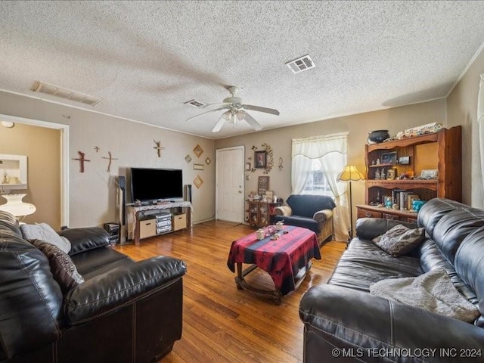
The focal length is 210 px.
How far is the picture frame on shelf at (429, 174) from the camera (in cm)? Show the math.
Edges: (420, 174), (437, 174)
Physical size ≈ 25.4 cm
Apparent size = 437 − 420 = 17 px
Depth = focal length × physical size ÷ apparent size = 210 × 25.4 ÷ 17 = 313.8 cm
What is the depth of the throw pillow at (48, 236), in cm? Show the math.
Edges: (20, 226), (71, 244)
Physical size ≈ 43.1 cm
Apparent size = √((71 − 20)² + (244 − 226)²) = 54 px
Depth = focal length × physical size ÷ apparent size = 210 × 43.1 ÷ 54 = 167.6 cm
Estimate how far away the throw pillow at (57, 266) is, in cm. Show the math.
Edges: (36, 239), (70, 290)
Physical size ≈ 32.6 cm
Apparent size = √((70 − 36)² + (290 − 239)²) = 61 px
Depth = focal length × physical size ÷ apparent size = 210 × 32.6 ÷ 61 = 112.2 cm
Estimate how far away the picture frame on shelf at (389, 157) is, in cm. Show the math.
Edges: (380, 157), (397, 157)
Physical size ≈ 27.7 cm
Apparent size = 397 − 380 = 17 px
Depth = focal length × physical size ÷ apparent size = 210 × 27.7 ÷ 17 = 342.2 cm
